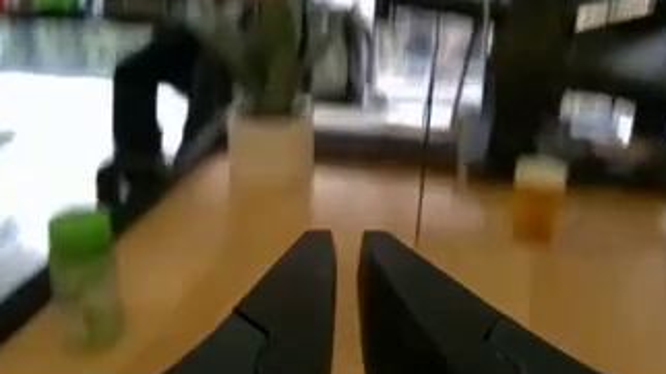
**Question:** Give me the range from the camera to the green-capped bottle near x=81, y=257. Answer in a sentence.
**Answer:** Along the camera's viewing axis, the green-capped bottle near x=81, y=257 is 46.6 centimeters out.

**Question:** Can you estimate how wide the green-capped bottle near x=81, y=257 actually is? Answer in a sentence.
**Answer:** Edge to edge, the green-capped bottle near x=81, y=257 spans 4.3 centimeters.

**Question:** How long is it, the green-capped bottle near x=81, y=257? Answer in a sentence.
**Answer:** Measured along its longest side, the green-capped bottle near x=81, y=257 is about 10.2 centimeters.

